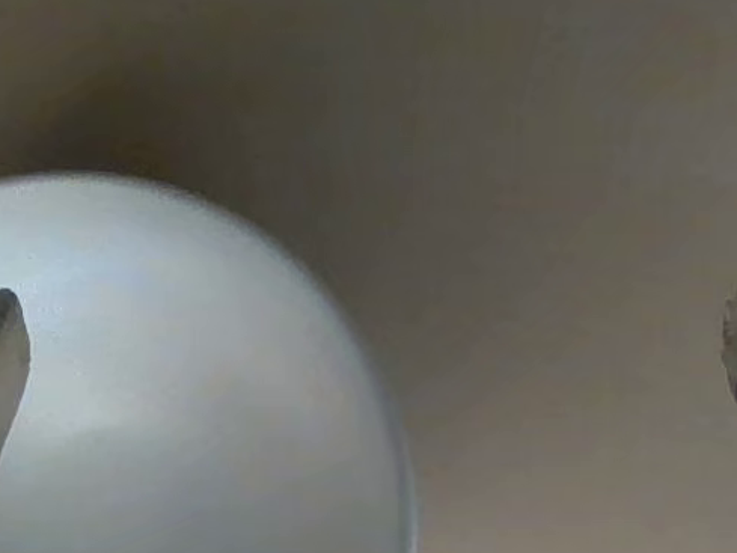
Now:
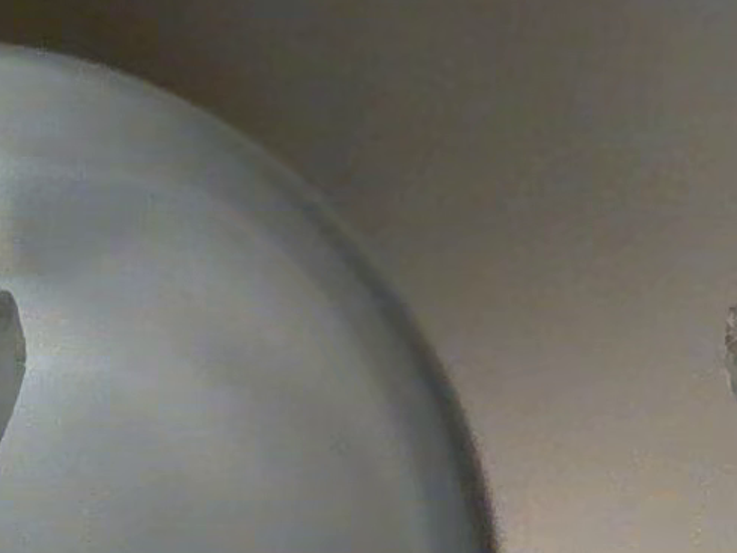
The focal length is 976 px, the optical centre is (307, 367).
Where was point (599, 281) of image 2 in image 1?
[511, 282]
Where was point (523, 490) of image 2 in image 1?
[470, 437]
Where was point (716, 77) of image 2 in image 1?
[580, 137]
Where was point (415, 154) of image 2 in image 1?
[367, 211]
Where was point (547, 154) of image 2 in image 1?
[463, 201]
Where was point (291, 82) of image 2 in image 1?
[275, 172]
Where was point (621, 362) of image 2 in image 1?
[534, 337]
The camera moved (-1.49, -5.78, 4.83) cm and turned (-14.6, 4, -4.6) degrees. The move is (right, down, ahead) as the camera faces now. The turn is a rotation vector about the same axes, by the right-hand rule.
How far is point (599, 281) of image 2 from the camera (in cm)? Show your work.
Match in image 1: (511, 282)
Lens distortion: small
With the camera's turn undone = (511, 282) rotated by (14.6, -4, 4.6) degrees = (466, 38)
Disparity in y = 38 - 281 = -243 px
Pixels from centre = 38 - 367 = -329 px
Depth = (focal length * move down - pixels from centre * move ahead) / disparity = (976 * (-5.78) - (-329) * 4.83) / (-243) = (-5641.28 - (-1589.07)) / (-243) = -4052.21 / (-243) = 16.7 cm
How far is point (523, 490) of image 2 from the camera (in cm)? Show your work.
Match in image 1: (470, 437)
Lens distortion: small
With the camera's turn undone = (470, 437) rotated by (14.6, -4, 4.6) degrees = (406, 197)
Disparity in y = 197 - 490 = -293 px
Pixels from centre = 197 - 367 = -170 px
Depth = (focal length * move down - pixels from centre * move ahead) / disparity = (976 * (-5.78) - (-170) * 4.83) / (-293) = (-5641.28 - (-821.1)) / (-293) = -4820.18 / (-293) = 16.5 cm
